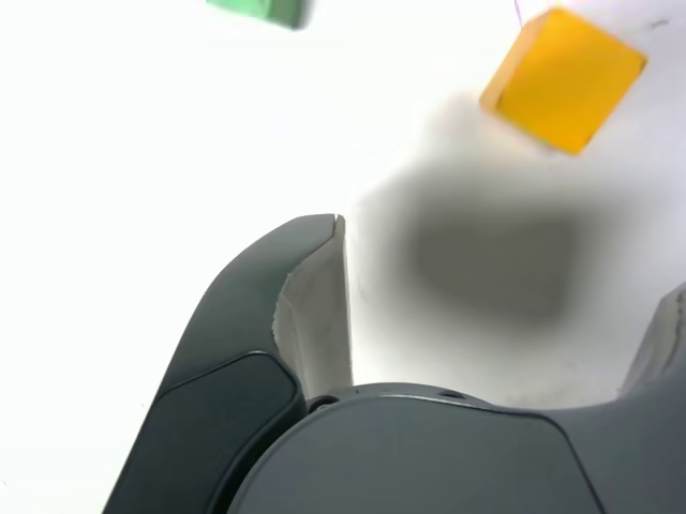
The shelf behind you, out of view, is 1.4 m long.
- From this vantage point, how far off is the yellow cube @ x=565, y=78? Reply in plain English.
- 15.5 centimeters, roughly.
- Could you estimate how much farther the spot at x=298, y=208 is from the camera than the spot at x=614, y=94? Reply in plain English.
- The spot at x=298, y=208 is 7.6 centimeters farther back.
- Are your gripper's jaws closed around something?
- No, the jaws are open with nothing held between them.
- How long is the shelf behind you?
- The shelf is 1.4 m long.
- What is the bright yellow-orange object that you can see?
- It is a cube-shaped block.
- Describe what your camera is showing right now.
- An open dark grey gripper is above a bright white surface, with a yellow-orange block at the upper right, part of a green block at the top edge and a soft shadow between the jaws.
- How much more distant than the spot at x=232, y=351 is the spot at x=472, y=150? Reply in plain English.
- Around 13.2 centimeters, I think.
